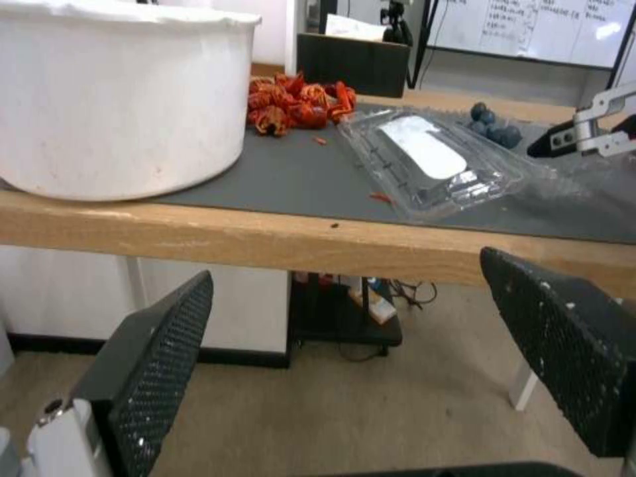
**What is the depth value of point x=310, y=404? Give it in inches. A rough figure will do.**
42 inches.

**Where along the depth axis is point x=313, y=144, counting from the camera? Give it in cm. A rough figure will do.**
36 centimetres.

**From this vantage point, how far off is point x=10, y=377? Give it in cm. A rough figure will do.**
103 centimetres.

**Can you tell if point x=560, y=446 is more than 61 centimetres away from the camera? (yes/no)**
Yes.

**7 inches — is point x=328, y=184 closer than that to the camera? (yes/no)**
No.

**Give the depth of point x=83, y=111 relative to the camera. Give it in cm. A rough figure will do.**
18 centimetres.

